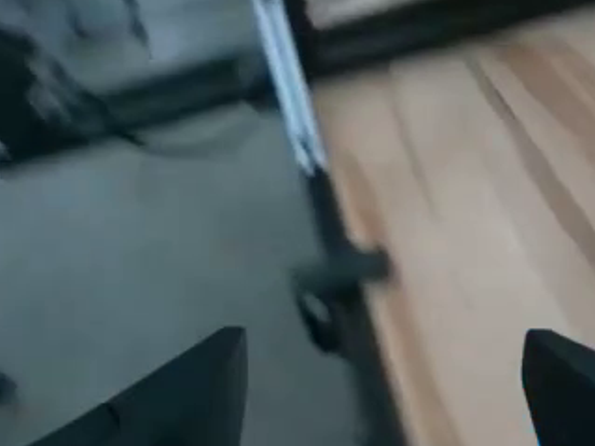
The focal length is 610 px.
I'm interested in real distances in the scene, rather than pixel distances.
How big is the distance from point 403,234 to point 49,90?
14.17 inches

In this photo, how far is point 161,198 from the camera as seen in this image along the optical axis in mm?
1884

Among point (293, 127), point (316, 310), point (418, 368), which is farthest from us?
point (293, 127)

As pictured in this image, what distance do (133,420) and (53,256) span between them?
1.90 meters

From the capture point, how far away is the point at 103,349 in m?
1.48

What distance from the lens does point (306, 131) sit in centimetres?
47.3

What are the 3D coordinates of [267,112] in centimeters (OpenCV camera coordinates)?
(-2.4, -9.2, 51.5)

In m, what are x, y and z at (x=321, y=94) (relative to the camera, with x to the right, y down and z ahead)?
(0.022, -0.113, 0.537)

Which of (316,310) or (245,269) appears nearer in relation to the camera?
(316,310)

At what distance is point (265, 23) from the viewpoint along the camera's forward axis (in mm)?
479

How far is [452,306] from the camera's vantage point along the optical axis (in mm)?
345

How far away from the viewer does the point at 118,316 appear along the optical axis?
1.55 metres

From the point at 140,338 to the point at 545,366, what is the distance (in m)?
1.46

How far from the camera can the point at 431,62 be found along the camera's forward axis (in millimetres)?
527

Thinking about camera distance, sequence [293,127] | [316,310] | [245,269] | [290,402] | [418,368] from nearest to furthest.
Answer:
[418,368] → [316,310] → [293,127] → [290,402] → [245,269]

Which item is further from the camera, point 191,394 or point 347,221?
point 347,221

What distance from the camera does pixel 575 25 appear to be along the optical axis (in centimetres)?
50.9

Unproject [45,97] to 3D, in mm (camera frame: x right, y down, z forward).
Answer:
(-227, -112, 560)

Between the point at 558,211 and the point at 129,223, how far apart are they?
5.270ft

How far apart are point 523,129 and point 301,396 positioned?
914 millimetres

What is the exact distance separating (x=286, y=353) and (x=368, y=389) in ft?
3.29

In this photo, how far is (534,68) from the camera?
484mm

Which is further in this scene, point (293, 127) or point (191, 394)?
point (293, 127)
